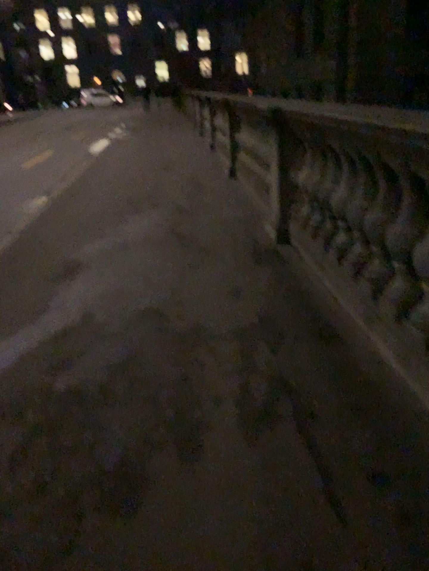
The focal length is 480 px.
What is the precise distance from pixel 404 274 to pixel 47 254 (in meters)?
3.04

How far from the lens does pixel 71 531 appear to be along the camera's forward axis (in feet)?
4.90

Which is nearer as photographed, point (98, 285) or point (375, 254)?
point (375, 254)

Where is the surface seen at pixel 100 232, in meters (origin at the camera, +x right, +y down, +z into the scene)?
(-1.09, -0.46, 4.61)

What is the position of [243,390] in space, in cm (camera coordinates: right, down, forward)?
(13, 48, 209)

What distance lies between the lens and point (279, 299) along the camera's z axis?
2887 mm

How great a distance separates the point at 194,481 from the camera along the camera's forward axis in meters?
1.63

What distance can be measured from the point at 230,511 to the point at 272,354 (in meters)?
0.93

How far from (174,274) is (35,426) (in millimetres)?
1655

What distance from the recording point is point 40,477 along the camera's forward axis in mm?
1711

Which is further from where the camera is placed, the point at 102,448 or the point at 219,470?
the point at 102,448

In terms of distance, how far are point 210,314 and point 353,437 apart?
1.21 metres

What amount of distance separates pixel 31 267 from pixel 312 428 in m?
2.79

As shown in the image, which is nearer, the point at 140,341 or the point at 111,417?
the point at 111,417

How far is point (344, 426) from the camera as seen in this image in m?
1.82

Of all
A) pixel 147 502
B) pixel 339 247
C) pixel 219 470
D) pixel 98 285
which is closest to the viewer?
pixel 147 502

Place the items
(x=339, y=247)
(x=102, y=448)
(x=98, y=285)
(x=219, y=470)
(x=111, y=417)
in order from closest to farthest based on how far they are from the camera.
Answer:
1. (x=219, y=470)
2. (x=102, y=448)
3. (x=111, y=417)
4. (x=339, y=247)
5. (x=98, y=285)

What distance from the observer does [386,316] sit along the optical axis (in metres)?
2.17

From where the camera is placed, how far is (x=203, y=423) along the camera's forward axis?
6.26ft

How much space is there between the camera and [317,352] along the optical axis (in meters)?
2.31

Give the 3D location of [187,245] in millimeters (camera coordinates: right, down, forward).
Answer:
(-217, -285, 4016)

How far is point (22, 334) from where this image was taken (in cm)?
273

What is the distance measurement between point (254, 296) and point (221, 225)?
164 centimetres
